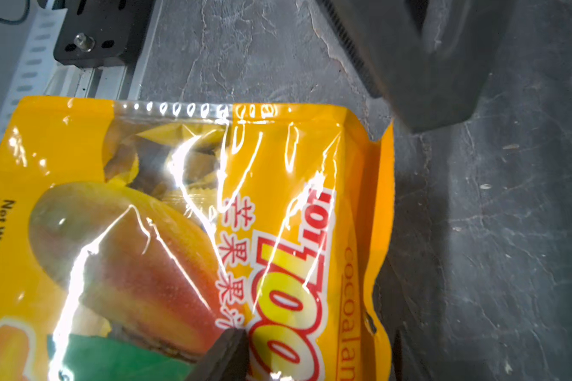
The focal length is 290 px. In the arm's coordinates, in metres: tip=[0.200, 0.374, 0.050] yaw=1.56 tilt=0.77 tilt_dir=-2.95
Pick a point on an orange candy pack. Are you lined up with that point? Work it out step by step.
Orange candy pack: pixel (169, 223)
Spot straight below the gripper: (323, 351)
Offset right in the image: about -0.052 m
Offset up in the image: about 0.038 m
Image right, in the arm's axes = (cos(yaw), sin(yaw)) = (cos(1.56), sin(1.56)) = (0.011, 1.000)
Image up, in the arm's axes = (-sin(yaw), cos(yaw)) = (-1.000, 0.011)
Move = offset right * image right + offset up * image up = -0.052 * (0.011, 1.000) + 0.038 * (-1.000, 0.011) = (-0.039, -0.052) m
Goal = tip + move = (0.200, 0.374) + (-0.039, -0.052) = (0.161, 0.322) m
Distance to move = sqrt((-0.039)^2 + (-0.052)^2) = 0.065 m
Lined up (within 0.02 m)? 0.065 >= 0.02, so no
